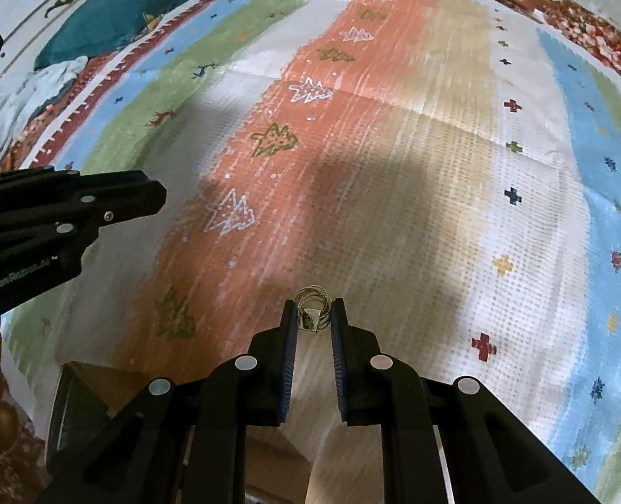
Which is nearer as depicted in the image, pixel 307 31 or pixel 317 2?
pixel 307 31

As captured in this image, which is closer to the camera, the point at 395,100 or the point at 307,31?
the point at 395,100

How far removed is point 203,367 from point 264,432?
0.182ft

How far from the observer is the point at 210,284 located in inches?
6.92

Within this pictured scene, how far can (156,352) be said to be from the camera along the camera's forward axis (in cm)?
16.4

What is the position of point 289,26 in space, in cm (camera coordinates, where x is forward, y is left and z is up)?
(28.0, 3.0, 29.3)

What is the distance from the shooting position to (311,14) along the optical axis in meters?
0.29

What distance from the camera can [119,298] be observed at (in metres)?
0.18

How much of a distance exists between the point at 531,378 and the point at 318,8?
1.593 feet

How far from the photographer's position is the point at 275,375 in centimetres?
7.7

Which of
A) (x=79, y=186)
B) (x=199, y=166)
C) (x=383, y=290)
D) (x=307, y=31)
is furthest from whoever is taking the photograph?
(x=307, y=31)

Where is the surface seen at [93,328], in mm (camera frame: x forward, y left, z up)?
(172, 176, -64)

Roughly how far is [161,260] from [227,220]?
58 mm

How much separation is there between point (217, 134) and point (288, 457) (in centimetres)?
25.0

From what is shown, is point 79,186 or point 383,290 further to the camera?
point 383,290

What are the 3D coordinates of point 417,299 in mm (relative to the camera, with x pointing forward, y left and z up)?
(160, -64, -29)

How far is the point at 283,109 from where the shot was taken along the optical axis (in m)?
0.22

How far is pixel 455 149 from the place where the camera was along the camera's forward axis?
0.19 m

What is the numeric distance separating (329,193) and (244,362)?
0.448 feet

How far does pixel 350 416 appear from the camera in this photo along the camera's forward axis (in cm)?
6.7

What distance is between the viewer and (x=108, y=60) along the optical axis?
34.3 cm

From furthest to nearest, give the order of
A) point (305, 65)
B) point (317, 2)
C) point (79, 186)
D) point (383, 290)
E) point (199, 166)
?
point (317, 2) > point (305, 65) > point (199, 166) > point (383, 290) > point (79, 186)

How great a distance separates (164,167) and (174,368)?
0.17 metres
